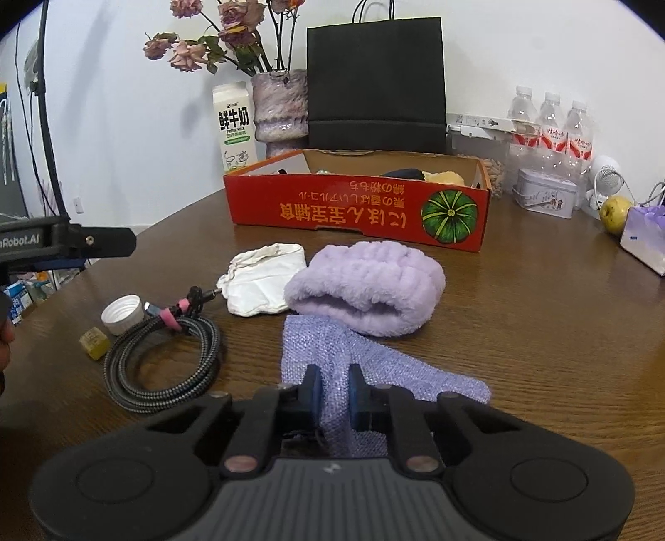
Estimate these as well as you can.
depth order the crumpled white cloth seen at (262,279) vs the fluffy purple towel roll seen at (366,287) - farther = the crumpled white cloth
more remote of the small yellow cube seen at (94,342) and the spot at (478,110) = the spot at (478,110)
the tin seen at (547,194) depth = 40.0 centimetres
